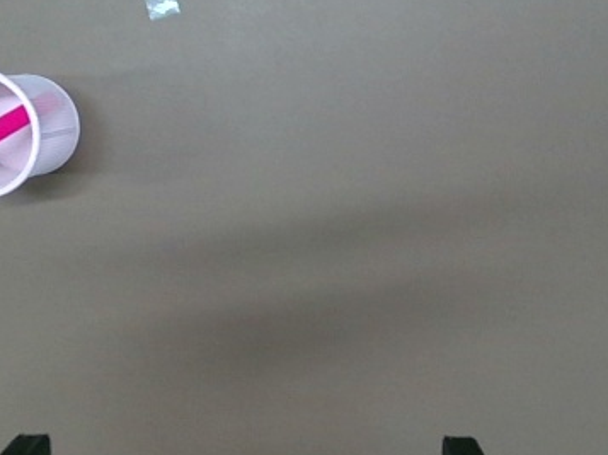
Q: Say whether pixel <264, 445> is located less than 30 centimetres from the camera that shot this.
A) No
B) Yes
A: A
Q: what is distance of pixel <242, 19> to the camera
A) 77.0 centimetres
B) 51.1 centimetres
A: B
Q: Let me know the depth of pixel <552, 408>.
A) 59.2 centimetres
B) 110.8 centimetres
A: A
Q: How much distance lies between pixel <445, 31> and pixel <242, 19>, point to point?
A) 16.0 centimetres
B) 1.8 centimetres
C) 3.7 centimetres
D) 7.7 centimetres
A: A
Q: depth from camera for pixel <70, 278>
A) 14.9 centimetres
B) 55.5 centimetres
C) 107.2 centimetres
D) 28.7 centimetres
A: B
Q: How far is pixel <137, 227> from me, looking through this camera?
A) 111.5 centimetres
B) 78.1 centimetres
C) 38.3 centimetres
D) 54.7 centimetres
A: D
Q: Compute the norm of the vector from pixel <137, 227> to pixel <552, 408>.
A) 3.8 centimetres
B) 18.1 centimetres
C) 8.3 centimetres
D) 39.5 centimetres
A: D
